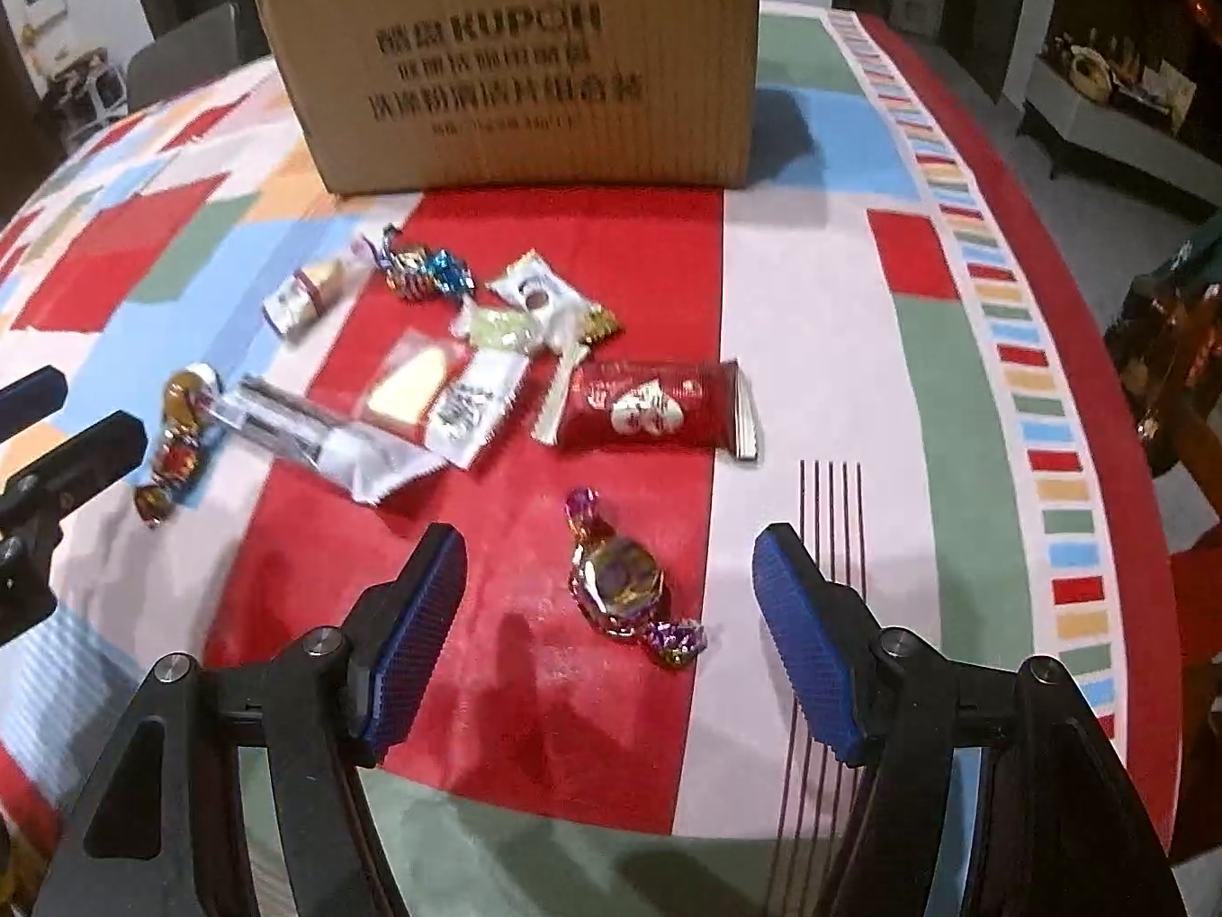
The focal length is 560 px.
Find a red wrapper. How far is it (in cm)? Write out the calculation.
Position in the image: (673, 405)
Endpoints: (566, 399), (753, 411)
Size in the image = √((753 − 566)² + (411 − 399)²) = 187 px
Physical size ≈ 5.9 cm
Depth = focal length × physical size / size in the image = 560 × 5.9 / 187 = 17.7 cm
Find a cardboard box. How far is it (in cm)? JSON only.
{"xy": [558, 27], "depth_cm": 19.5}
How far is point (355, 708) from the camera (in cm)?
6.0
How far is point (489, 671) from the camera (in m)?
0.14
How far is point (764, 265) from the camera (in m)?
0.22
